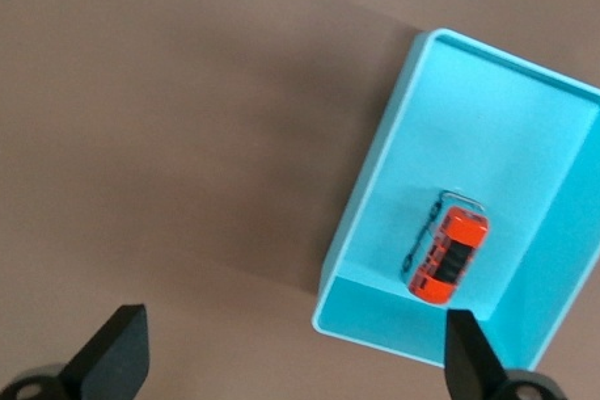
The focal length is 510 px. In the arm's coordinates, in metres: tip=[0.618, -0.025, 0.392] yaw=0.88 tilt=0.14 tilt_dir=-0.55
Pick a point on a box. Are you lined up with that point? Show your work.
Box: at (502, 135)
Spot straight below the gripper: (313, 99)
Offset right in the picture ≈ 0.208 m
Offset up in the picture ≈ -0.042 m
Picture right, in the arm's axes = (cos(yaw), sin(yaw)) = (cos(0.88), sin(0.88)) = (0.637, 0.771)
Picture up, in the arm's axes = (-sin(yaw), cos(yaw)) = (-0.771, 0.637)
Move = offset right · picture right + offset up · picture up = 0.208 · (0.637, 0.771) + (-0.042) · (-0.771, 0.637) = (0.165, 0.134) m
Goal = tip + move = (0.618, -0.025) + (0.165, 0.134) = (0.783, 0.109) m
Length of the move = √(0.165² + 0.134²) = 0.213 m
Lined up (within 0.02 m)? 0.213 ≥ 0.02, so no
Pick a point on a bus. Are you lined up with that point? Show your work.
Bus: at (447, 261)
Spot straight below the gripper: (313, 99)
Offset right in the picture ≈ 0.140 m
Offset up in the picture ≈ -0.166 m
Picture right, in the arm's axes = (cos(yaw), sin(yaw)) = (cos(0.88), sin(0.88)) = (0.637, 0.771)
Picture up, in the arm's axes = (-sin(yaw), cos(yaw)) = (-0.771, 0.637)
Move = offset right · picture right + offset up · picture up = 0.140 · (0.637, 0.771) + (-0.166) · (-0.771, 0.637) = (0.217, 0.002) m
Goal = tip + move = (0.618, -0.025) + (0.217, 0.002) = (0.835, -0.023) m
Length of the move = √(0.217² + 0.002²) = 0.217 m
Lined up (within 0.02 m)? 0.217 ≥ 0.02, so no
